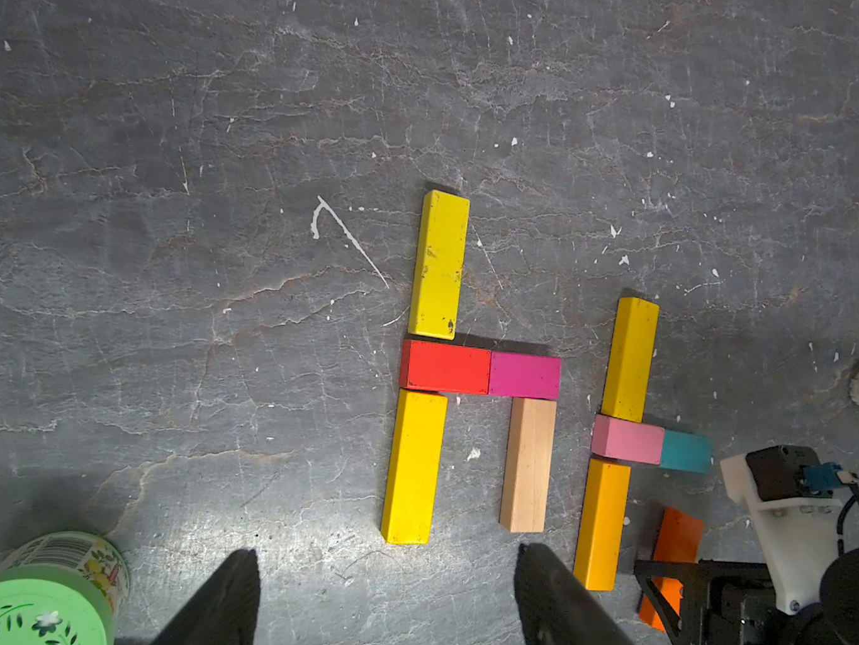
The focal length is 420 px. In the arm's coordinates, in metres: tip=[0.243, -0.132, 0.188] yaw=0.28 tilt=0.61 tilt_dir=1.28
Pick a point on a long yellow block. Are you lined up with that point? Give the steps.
Long yellow block: at (421, 407)
Going straight down, the gripper lands at: (289, 438)
Gap right in the picture ≈ 0.081 m
Gap up in the picture ≈ 0.015 m
Picture right, in the arm's axes = (cos(yaw), sin(yaw)) = (cos(0.28), sin(0.28)) = (0.961, 0.276)
Picture up, in the arm's axes = (-sin(yaw), cos(yaw)) = (-0.276, 0.961)
Move = gap right × picture right + gap up × picture up = 0.081 × (0.961, 0.276) + 0.015 × (-0.276, 0.961) = (0.074, 0.037) m
Goal = tip + move = (0.243, -0.132) + (0.074, 0.037) = (0.317, -0.095) m
Length of the move = √(0.074² + 0.037²) = 0.083 m
Lined up (within 0.02 m)? 0.083 ≥ 0.02, so no
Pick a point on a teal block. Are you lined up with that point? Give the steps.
Teal block: at (686, 449)
Going straight down, the gripper lands at: (289, 438)
Gap right in the picture ≈ 0.325 m
Gap up in the picture ≈ -0.029 m
Picture right, in the arm's axes = (cos(yaw), sin(yaw)) = (cos(0.28), sin(0.28)) = (0.961, 0.276)
Picture up, in the arm's axes = (-sin(yaw), cos(yaw)) = (-0.276, 0.961)
Move = gap right × picture right + gap up × picture up = 0.325 × (0.961, 0.276) + (-0.029) × (-0.276, 0.961) = (0.320, 0.062) m
Goal = tip + move = (0.243, -0.132) + (0.320, 0.062) = (0.563, -0.070) m
Length of the move = √(0.320² + 0.062²) = 0.326 m
Lined up (within 0.02 m)? 0.326 ≥ 0.02, so no
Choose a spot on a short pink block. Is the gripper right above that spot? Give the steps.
Short pink block: at (627, 441)
Going straight down, the gripper lands at: (289, 438)
Gap right in the picture ≈ 0.257 m
Gap up in the picture ≈ -0.018 m
Picture right, in the arm's axes = (cos(yaw), sin(yaw)) = (cos(0.28), sin(0.28)) = (0.961, 0.276)
Picture up, in the arm's axes = (-sin(yaw), cos(yaw)) = (-0.276, 0.961)
Move = gap right × picture right + gap up × picture up = 0.257 × (0.961, 0.276) + (-0.018) × (-0.276, 0.961) = (0.252, 0.054) m
Goal = tip + move = (0.243, -0.132) + (0.252, 0.054) = (0.495, -0.078) m
Length of the move = √(0.252² + 0.054²) = 0.258 m
Lined up (within 0.02 m)? 0.258 ≥ 0.02, so no
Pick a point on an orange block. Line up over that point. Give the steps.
Orange block: at (681, 530)
Going straight down, the gripper lands at: (289, 438)
Gap right in the picture ≈ 0.321 m
Gap up in the picture ≈ -0.092 m
Picture right, in the arm's axes = (cos(yaw), sin(yaw)) = (cos(0.28), sin(0.28)) = (0.961, 0.276)
Picture up, in the arm's axes = (-sin(yaw), cos(yaw)) = (-0.276, 0.961)
Move = gap right × picture right + gap up × picture up = 0.321 × (0.961, 0.276) + (-0.092) × (-0.276, 0.961) = (0.334, 0.000) m
Goal = tip + move = (0.243, -0.132) + (0.334, 0.000) = (0.577, -0.132) m
Length of the move = √(0.334² + 0.000²) = 0.334 m
Lined up already (within 0.02 m)? 0.334 ≥ 0.02, so no
